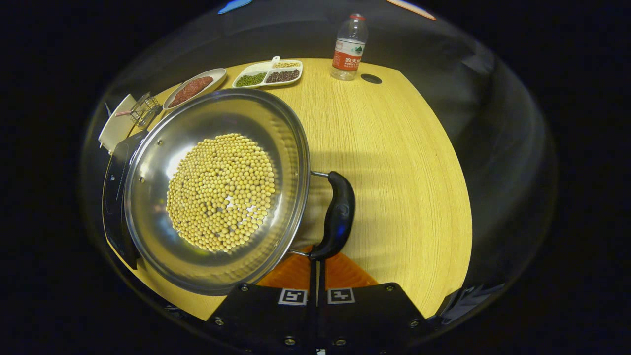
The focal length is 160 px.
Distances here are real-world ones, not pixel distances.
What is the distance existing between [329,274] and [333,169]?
0.144 metres

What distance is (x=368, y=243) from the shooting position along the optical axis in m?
0.165

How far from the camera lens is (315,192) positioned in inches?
7.44

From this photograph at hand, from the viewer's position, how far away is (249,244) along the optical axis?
0.495 ft

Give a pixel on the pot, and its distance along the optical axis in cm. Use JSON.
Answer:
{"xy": [216, 190], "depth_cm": 17.3}

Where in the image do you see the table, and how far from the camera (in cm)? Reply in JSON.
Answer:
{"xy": [403, 188], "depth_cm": 19.5}

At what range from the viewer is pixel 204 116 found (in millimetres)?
179

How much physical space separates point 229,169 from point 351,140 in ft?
0.580

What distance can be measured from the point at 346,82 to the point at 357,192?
29.2 centimetres

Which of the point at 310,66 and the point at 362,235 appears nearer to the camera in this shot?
the point at 362,235

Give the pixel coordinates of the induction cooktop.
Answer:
[114, 197]

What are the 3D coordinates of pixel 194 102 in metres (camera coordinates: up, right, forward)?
(0.137, -0.185, 0.157)

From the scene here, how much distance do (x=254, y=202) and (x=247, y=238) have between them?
4.8 centimetres

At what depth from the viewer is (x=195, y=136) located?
191mm

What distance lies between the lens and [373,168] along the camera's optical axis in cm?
20.5

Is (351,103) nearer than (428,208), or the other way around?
(428,208)

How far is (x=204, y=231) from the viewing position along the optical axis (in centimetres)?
15.2

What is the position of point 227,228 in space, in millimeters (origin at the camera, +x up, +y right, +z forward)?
(-63, -105, 158)

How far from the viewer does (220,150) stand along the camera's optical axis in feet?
0.634

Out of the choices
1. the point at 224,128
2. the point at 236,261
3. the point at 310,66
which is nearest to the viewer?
the point at 236,261
